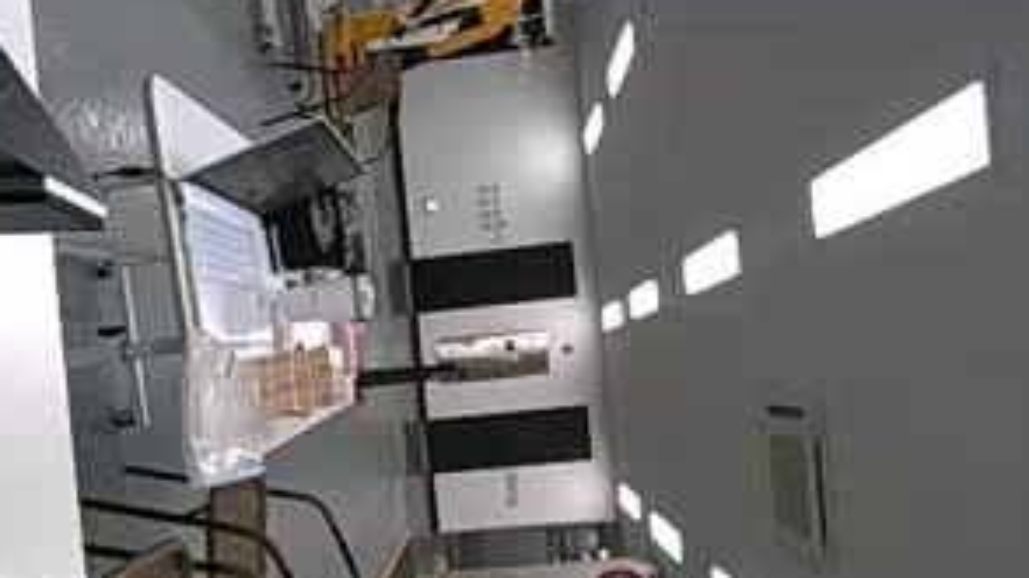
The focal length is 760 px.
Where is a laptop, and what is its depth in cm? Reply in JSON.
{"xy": [232, 194], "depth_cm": 125.8}
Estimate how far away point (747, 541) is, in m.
5.068
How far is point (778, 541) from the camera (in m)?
4.526
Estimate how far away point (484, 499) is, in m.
9.599
